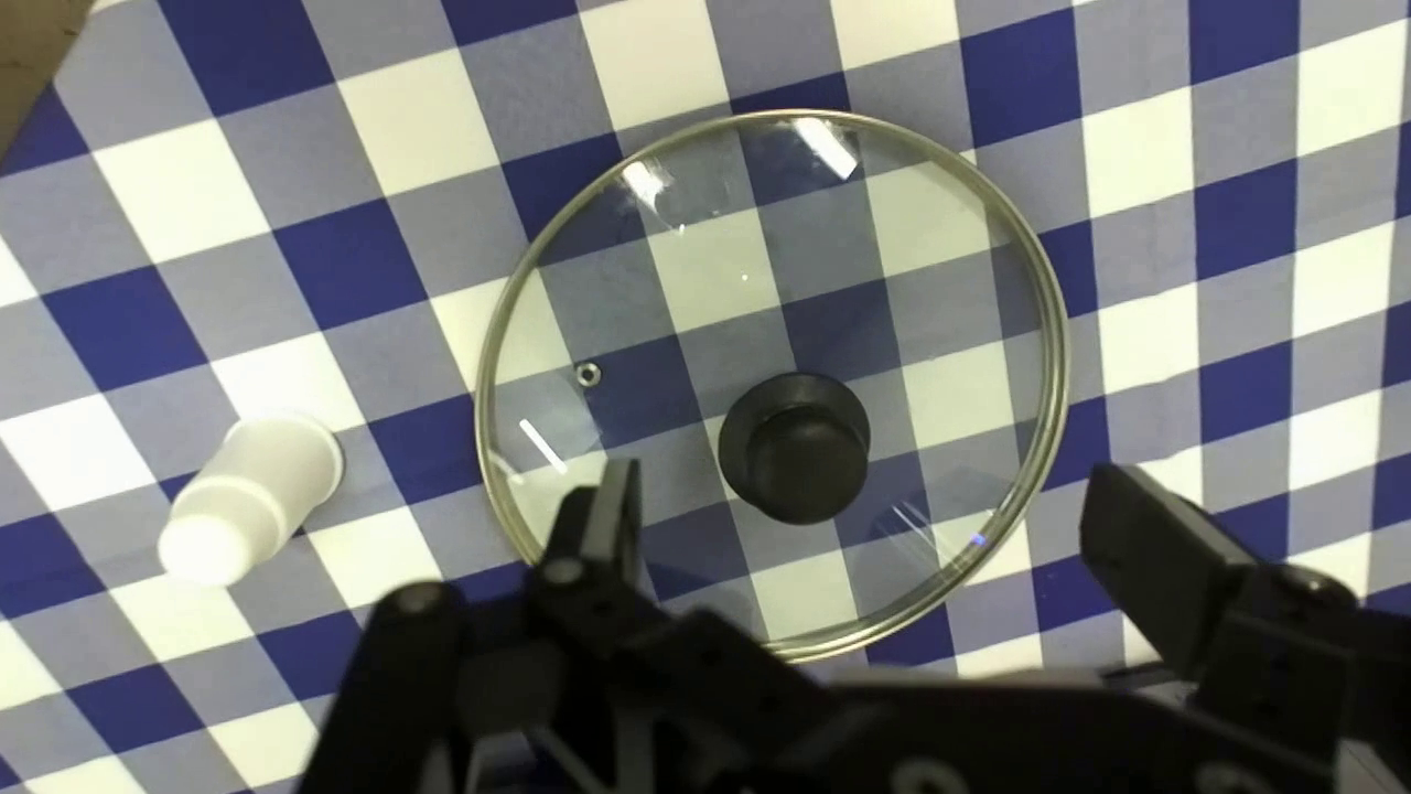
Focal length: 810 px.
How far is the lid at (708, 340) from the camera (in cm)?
35.0
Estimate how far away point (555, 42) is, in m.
0.284
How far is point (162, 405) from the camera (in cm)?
32.0
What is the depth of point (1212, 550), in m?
0.126
